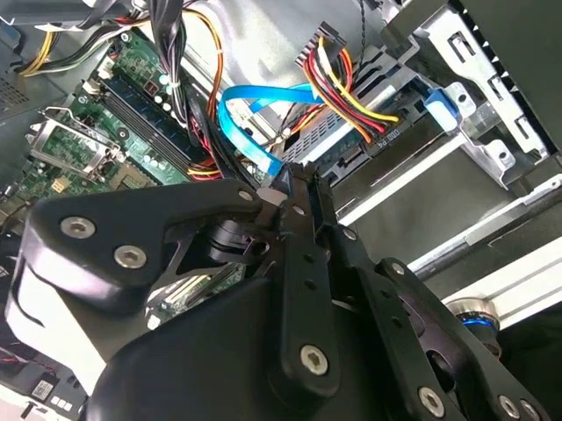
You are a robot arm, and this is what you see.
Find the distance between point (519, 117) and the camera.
143 mm

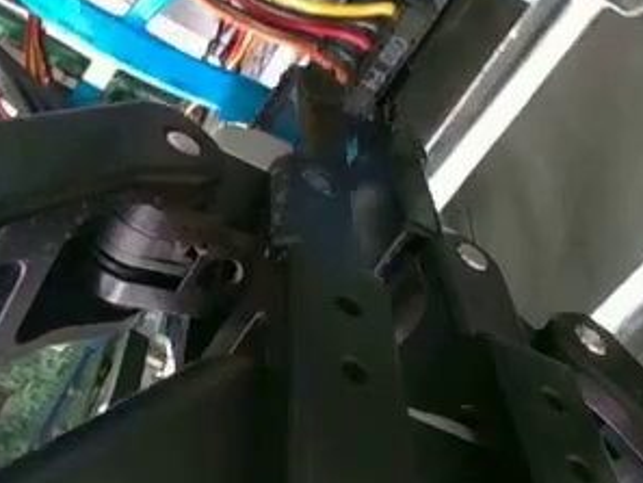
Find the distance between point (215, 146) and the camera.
114 mm

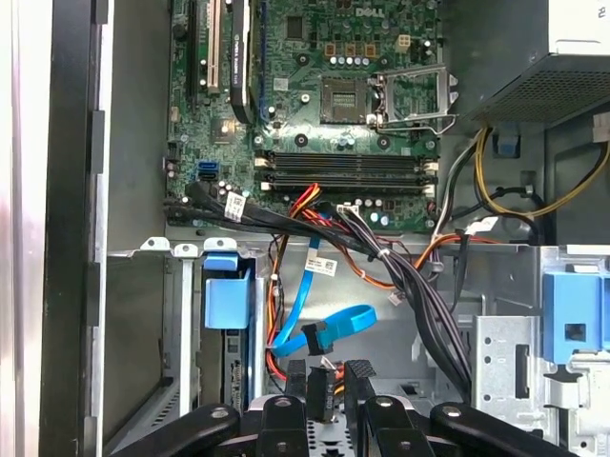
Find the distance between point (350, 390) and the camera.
140 mm

